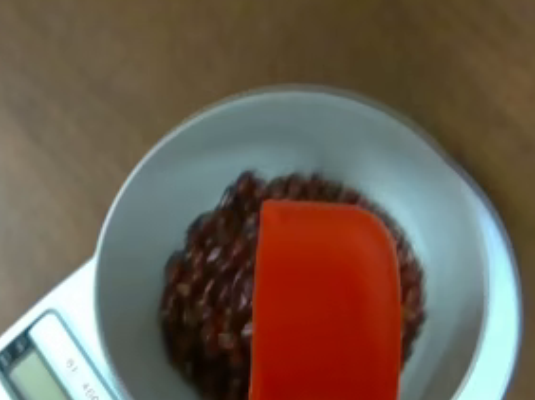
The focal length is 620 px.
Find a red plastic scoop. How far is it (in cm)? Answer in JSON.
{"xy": [329, 309], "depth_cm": 9.3}
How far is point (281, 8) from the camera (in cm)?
28.6
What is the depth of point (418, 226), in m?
0.211
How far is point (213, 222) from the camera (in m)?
0.227
